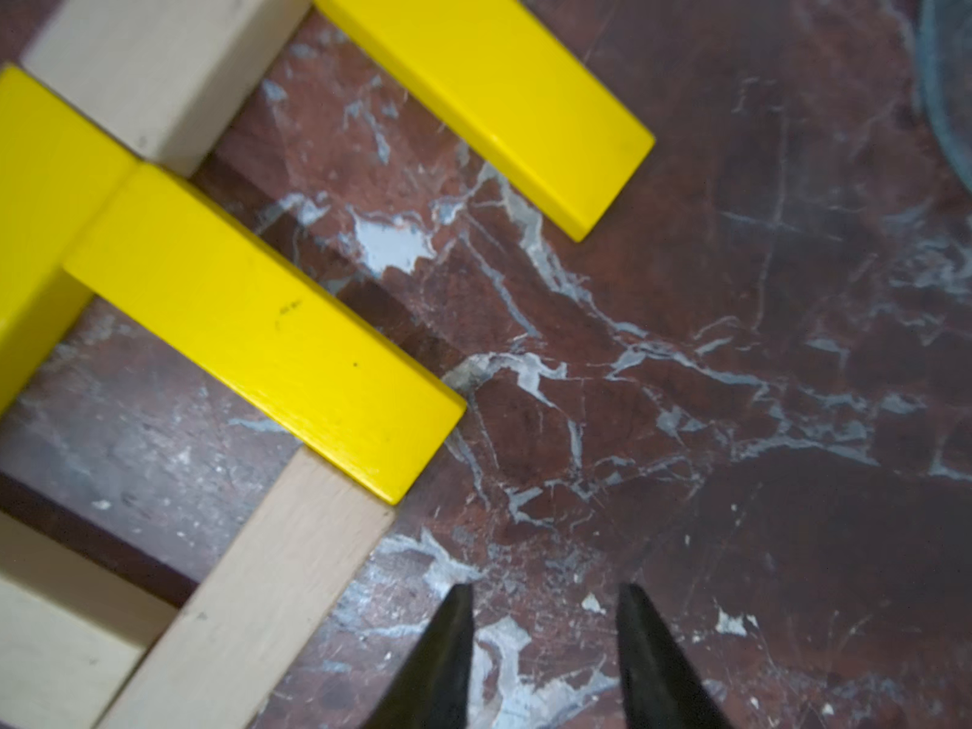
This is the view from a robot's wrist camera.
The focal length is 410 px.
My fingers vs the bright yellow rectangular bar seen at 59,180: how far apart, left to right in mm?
left by 108 mm
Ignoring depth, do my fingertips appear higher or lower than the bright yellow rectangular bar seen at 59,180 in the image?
lower
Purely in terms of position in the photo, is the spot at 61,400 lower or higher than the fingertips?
higher
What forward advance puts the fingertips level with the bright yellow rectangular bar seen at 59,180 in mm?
roughly 34 mm
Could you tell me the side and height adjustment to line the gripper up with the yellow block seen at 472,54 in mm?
left by 19 mm; up by 107 mm
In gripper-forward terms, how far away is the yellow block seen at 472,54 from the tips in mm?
roughly 59 mm
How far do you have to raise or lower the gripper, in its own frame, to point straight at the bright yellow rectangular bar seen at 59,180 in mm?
up by 82 mm
